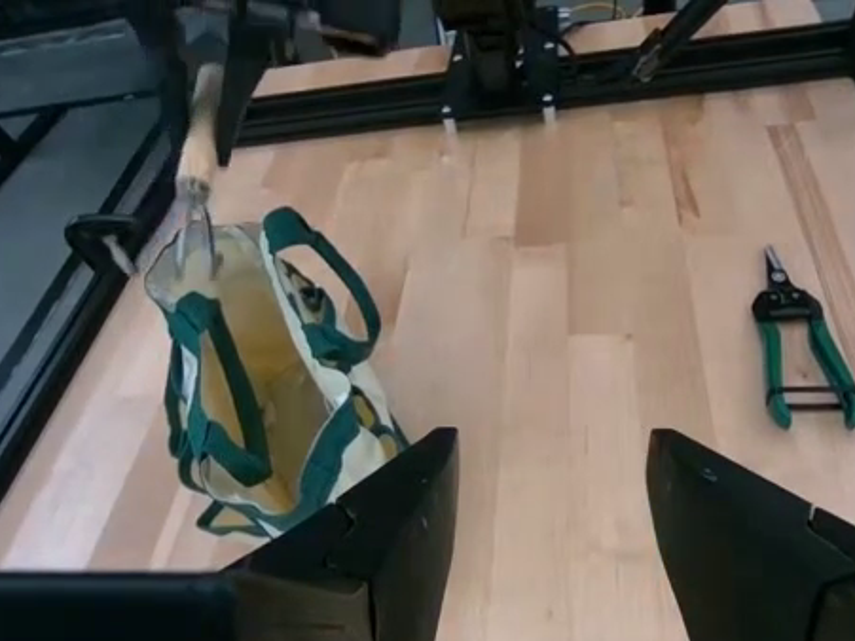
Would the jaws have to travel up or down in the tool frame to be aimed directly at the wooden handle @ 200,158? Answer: up
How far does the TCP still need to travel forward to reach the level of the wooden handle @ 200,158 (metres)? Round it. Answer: 0.21 metres
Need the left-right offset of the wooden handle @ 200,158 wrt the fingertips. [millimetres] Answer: left by 151 millimetres
